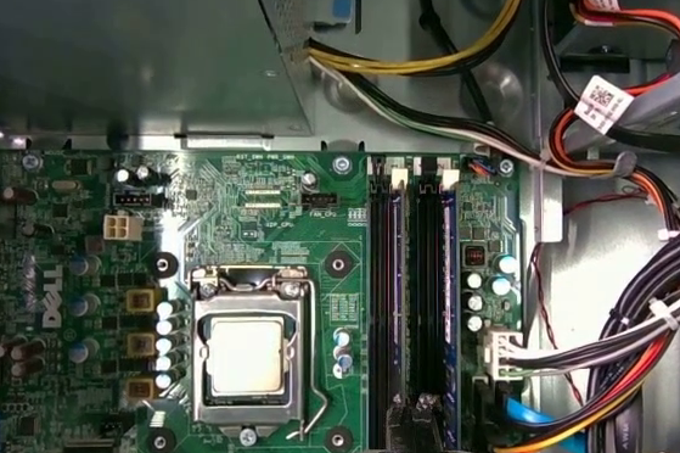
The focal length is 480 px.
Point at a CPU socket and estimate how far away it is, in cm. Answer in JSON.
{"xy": [254, 312], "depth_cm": 20.2}
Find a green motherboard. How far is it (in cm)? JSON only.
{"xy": [190, 306], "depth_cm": 20.5}
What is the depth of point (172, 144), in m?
0.21
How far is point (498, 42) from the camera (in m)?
0.18
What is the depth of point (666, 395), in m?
0.23
